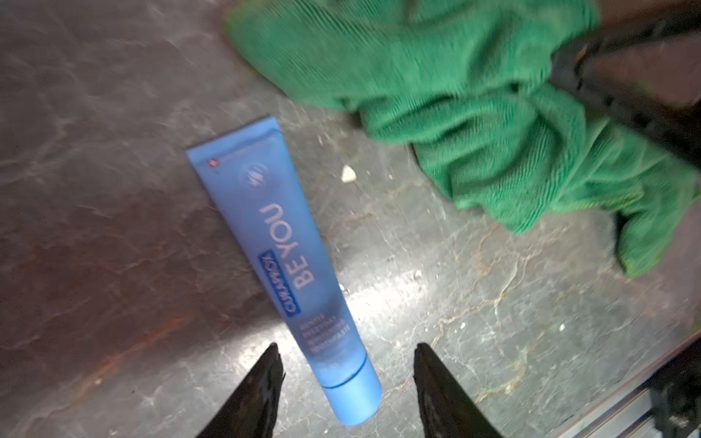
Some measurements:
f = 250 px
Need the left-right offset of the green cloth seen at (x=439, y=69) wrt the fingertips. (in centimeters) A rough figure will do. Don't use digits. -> Right by four centimetres.
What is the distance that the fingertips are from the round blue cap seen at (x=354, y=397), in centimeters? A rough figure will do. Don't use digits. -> Four centimetres.
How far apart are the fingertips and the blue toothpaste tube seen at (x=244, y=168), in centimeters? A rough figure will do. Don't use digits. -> Nine centimetres.
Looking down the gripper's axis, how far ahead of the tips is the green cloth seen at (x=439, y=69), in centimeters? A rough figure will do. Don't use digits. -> Six centimetres.
